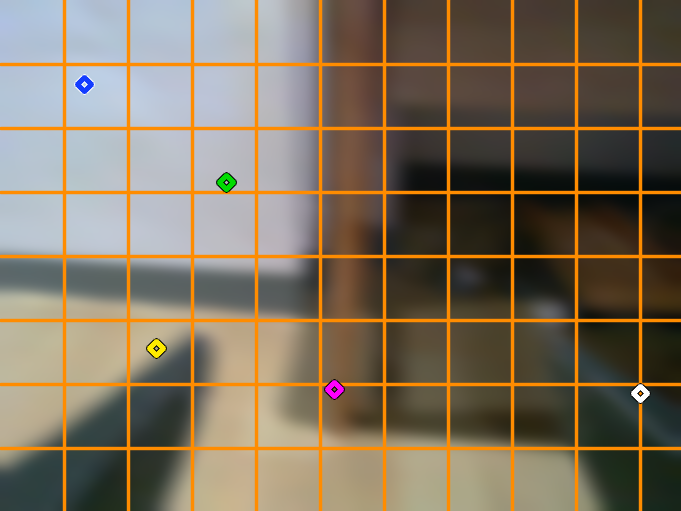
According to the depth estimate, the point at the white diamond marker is 80 mm from the camera.
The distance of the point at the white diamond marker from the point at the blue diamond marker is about 837 mm.
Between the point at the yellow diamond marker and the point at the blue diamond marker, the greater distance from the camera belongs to the point at the yellow diamond marker.
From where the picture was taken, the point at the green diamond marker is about 765 mm away.
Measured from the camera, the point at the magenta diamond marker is 601 mm away.
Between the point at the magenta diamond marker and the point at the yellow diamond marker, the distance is 431 mm.
